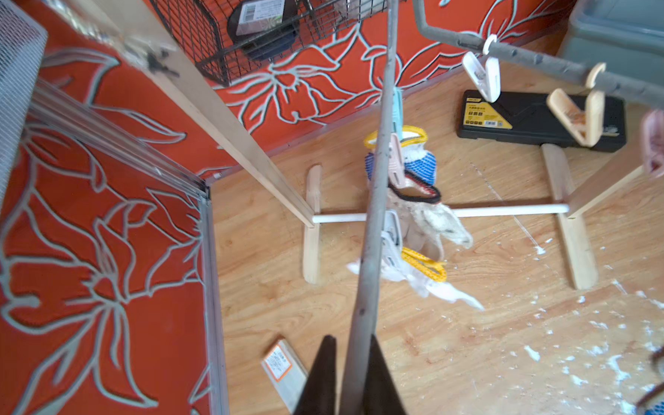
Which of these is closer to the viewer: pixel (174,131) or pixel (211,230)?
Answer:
pixel (174,131)
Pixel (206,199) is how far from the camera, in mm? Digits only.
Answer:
612
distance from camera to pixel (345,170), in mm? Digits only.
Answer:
516
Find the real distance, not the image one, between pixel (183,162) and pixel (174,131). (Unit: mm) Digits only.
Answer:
89
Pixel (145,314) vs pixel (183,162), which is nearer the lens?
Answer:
pixel (145,314)
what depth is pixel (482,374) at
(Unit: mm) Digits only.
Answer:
351
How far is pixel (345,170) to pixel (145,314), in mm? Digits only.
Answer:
420
